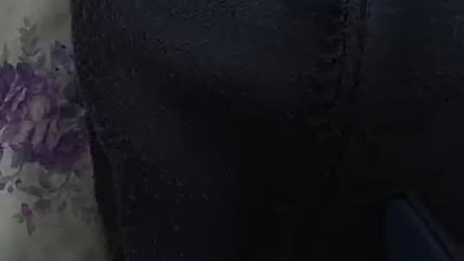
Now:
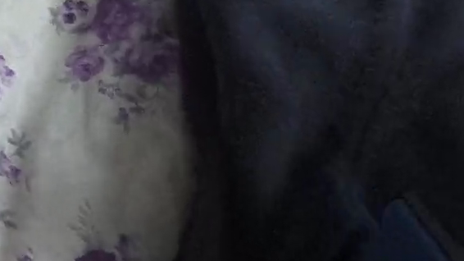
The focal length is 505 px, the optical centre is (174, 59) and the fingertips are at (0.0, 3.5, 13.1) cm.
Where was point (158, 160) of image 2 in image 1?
[70, 260]
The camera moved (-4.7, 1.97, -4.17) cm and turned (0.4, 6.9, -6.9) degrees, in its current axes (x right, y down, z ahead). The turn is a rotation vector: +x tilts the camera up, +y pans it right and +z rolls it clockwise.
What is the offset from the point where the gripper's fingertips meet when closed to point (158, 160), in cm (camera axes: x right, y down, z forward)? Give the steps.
Match in image 1: (70, 260)
Lens distortion: large, but it has little effect on this depth
Corrected for the turn = (70, 260) rotated by (-0.4, -6.9, 6.9) degrees = (-21, 253)
Shift in x = -21 - 158 = -179 px
Pixels from centre = -21 - 174 = -195 px
Depth = (focal length × move right - pixels from centre × move ahead) / shift = (505 × (-4.7) - (-195) × (-4.17)) / (-179) = (-2373.5 - 813.15) / (-179) = -3186.65 / (-179) = 17.8 cm
Right of the camera = (x - centre x) × depth / focal length = (158 - 174) × 17.8 / 505 = -0.6 cm
Down from the camera = (y - centre y) × depth / focal length = (160 - 59) × 17.8 / 505 = 3.6 cm
From the fingertips = (right, down, depth) - fingertips = (-0.6, 3.6, 17.8) - (0.0, 3.5, 13.1) = (-0.6, 0.1, 4.7) cm
Between the fingers? no
